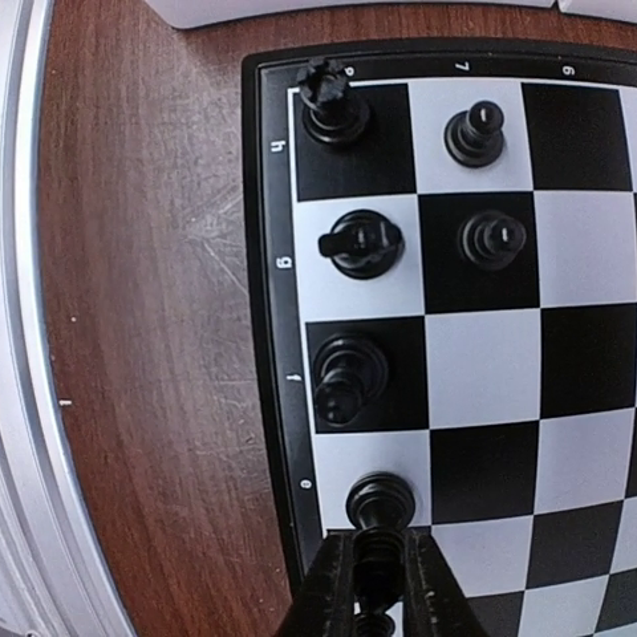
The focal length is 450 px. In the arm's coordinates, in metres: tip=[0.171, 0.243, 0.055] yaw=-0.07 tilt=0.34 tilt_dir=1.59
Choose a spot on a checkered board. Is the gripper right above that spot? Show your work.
Checkered board: at (581, 414)
Going straight down, the gripper lands at: (378, 556)
Error right in the image ≈ 0.058 m
Error up in the image ≈ 0.023 m
Image right, in the arm's axes = (cos(yaw), sin(yaw)) = (cos(-0.07), sin(-0.07)) = (0.998, -0.070)
Image up, in the arm's axes = (-sin(yaw), cos(yaw)) = (0.070, 0.998)
Move = error right · image right + error up · image up = 0.058 · (0.998, -0.070) + 0.023 · (0.070, 0.998) = (0.059, 0.019) m
Target = tip + move = (0.171, 0.243) + (0.059, 0.019) = (0.230, 0.262) m
Distance to move = √(0.059² + 0.019²) = 0.062 m
Lined up (within 0.02 m)? 0.062 ≥ 0.02, so no
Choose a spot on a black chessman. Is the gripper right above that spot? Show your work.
Black chessman: at (336, 116)
Going straight down, the gripper lands at: (378, 556)
Error right in the image ≈ -0.009 m
Error up in the image ≈ 0.103 m
Image right, in the arm's axes = (cos(yaw), sin(yaw)) = (cos(-0.07), sin(-0.07)) = (0.998, -0.070)
Image up, in the arm's axes = (-sin(yaw), cos(yaw)) = (0.070, 0.998)
Move = error right · image right + error up · image up = -0.009 · (0.998, -0.070) + 0.103 · (0.070, 0.998) = (-0.002, 0.103) m
Target = tip + move = (0.171, 0.243) + (-0.002, 0.103) = (0.169, 0.346) m
Distance to move = √((-0.002)² + 0.103²) = 0.103 m
Lined up (within 0.02 m)? 0.103 ≥ 0.02, so no
